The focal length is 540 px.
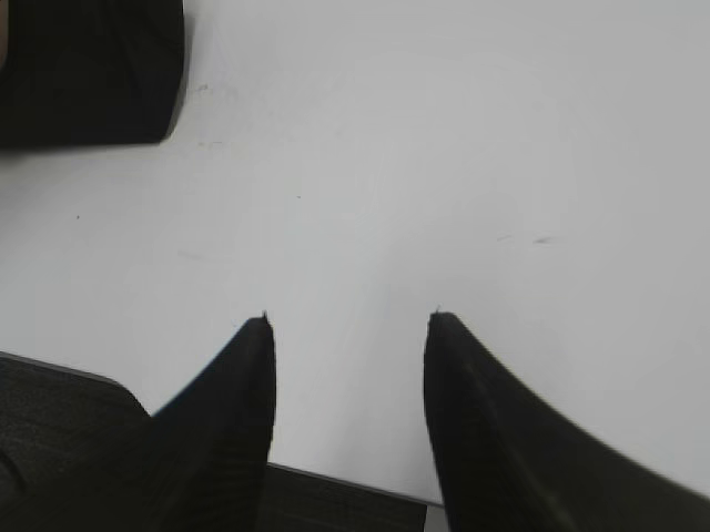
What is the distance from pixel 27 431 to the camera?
3.869ft

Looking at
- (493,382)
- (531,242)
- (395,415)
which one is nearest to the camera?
(493,382)

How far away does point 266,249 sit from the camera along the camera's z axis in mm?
362

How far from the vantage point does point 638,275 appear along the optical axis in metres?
0.355

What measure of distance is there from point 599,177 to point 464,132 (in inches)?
4.01

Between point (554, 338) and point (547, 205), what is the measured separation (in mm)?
98

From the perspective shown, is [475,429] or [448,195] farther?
[448,195]

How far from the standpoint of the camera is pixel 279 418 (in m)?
0.309

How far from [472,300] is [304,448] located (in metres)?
0.135

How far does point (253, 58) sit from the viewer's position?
0.450 meters

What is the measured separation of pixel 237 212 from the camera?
377mm

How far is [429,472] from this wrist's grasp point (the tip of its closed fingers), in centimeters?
20.4

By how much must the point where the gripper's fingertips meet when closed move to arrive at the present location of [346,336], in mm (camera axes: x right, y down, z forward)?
(-6, 30, 212)

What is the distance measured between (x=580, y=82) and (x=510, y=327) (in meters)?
0.224

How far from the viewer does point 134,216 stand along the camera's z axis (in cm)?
37.5

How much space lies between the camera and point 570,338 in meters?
0.334

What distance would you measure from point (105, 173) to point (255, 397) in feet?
1.138

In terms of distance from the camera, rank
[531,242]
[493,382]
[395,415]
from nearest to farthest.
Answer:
[493,382] → [395,415] → [531,242]

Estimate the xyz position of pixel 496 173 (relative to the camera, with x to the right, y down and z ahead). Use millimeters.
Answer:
(100, -53, 394)

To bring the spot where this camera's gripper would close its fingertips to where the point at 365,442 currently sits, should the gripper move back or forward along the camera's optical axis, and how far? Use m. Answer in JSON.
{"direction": "forward", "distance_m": 0.182}

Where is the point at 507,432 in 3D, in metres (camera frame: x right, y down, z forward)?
(0.021, 0.026, 0.076)

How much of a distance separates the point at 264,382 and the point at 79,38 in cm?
32.0

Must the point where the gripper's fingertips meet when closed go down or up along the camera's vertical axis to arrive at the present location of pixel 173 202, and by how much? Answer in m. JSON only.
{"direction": "up", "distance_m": 0.056}

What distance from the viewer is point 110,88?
364 mm

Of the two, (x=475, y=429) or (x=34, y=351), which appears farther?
(x=34, y=351)

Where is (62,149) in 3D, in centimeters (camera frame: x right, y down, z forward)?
(-21.7, -7.2, 40.3)

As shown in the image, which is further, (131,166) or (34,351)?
(131,166)
